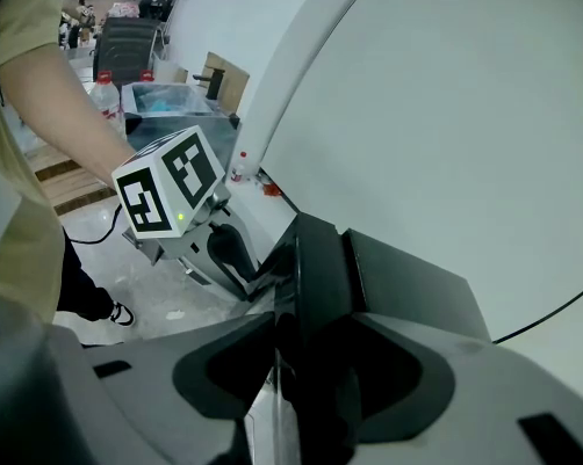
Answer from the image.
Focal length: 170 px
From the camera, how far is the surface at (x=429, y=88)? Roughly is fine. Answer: I'd say 16 inches.
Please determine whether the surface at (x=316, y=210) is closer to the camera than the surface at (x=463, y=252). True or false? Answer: false
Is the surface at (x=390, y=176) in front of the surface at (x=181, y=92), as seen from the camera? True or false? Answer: true
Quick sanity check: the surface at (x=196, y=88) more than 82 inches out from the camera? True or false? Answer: false
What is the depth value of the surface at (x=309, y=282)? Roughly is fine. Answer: I'd say 4 inches.
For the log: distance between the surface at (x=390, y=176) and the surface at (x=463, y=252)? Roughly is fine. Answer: 18 inches
